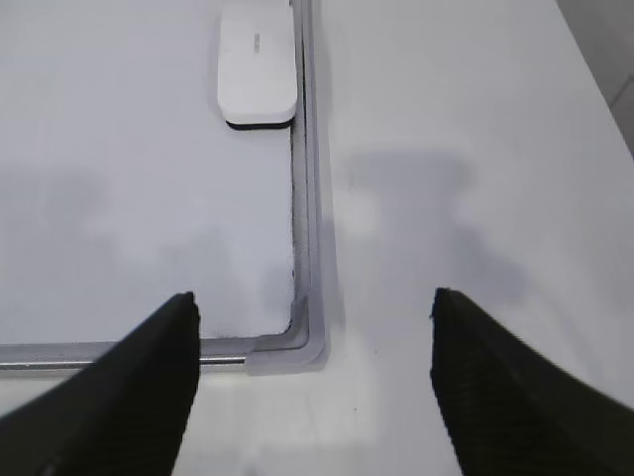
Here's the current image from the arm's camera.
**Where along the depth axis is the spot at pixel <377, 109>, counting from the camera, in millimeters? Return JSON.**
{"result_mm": 411}

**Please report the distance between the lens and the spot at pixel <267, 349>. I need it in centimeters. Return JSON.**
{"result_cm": 28.7}

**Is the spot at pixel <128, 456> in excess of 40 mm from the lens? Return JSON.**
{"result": true}

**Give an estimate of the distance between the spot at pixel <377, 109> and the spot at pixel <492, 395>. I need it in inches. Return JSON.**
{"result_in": 13.7}

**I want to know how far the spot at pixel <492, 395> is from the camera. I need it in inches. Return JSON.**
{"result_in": 3.4}

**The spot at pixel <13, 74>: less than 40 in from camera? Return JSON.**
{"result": true}

